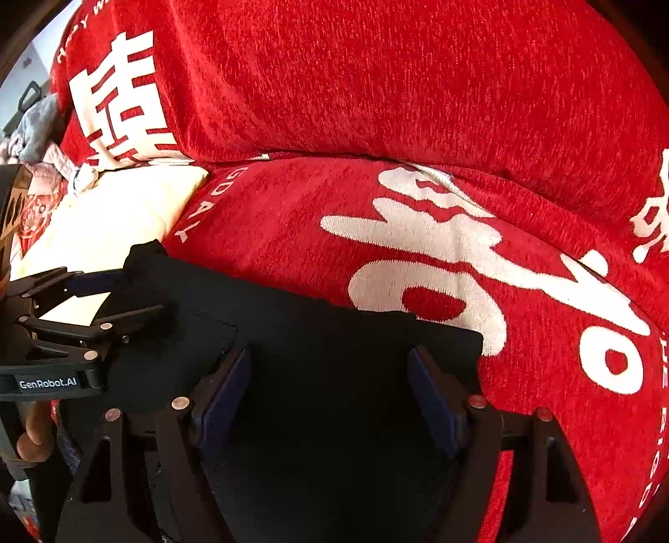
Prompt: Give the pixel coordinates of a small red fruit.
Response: This photo doesn't show any small red fruit.

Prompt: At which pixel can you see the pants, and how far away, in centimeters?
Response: (293, 318), 13.8cm

